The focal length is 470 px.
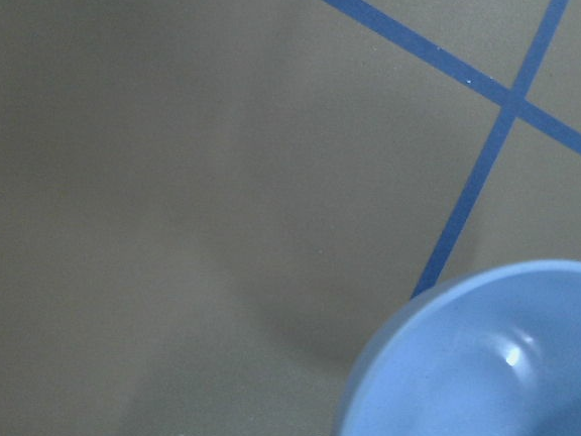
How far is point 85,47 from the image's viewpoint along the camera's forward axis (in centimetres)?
20.5

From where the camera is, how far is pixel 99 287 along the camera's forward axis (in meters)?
0.22

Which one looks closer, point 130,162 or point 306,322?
point 130,162

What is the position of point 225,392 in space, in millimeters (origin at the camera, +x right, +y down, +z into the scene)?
(-33, 88, 237)

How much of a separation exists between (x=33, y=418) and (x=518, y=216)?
0.874 feet

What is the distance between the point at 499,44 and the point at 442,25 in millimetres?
34

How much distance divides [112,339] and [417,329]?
0.14 m

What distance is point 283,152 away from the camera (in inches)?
8.94

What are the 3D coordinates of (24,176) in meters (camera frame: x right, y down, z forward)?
(-0.117, -0.018, 0.207)

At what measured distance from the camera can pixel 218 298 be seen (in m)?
0.23

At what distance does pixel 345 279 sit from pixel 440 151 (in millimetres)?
82

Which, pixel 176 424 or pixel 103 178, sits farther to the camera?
pixel 176 424

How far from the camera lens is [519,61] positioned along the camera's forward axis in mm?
244

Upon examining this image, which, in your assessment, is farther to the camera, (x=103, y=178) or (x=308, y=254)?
(x=308, y=254)

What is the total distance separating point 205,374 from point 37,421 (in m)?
0.08

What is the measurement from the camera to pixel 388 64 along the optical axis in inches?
9.10

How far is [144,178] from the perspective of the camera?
21.7 cm

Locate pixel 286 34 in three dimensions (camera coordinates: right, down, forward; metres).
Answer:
(-0.002, -0.086, 0.220)

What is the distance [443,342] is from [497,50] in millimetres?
154

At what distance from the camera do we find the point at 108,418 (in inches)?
8.96

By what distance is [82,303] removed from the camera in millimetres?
219
